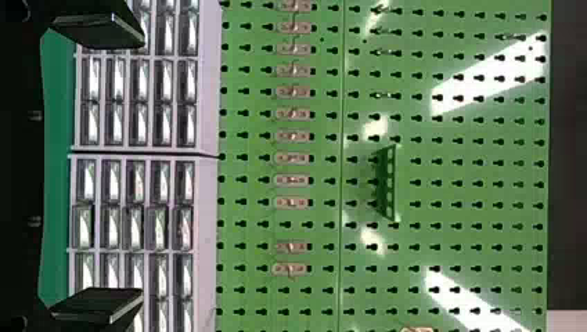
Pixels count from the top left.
Which sits closer to the camera, the spot at [499, 172] or the spot at [104, 205], in this frame? Answer: the spot at [104, 205]
How much farther into the scene does the spot at [241, 18] lie than the spot at [103, 277] (inches)? No need to be exact. Answer: ~6 inches
So how far is the spot at [56, 69] from the spot at [103, 277] (inches)? No need to be exact. Answer: ~14 inches
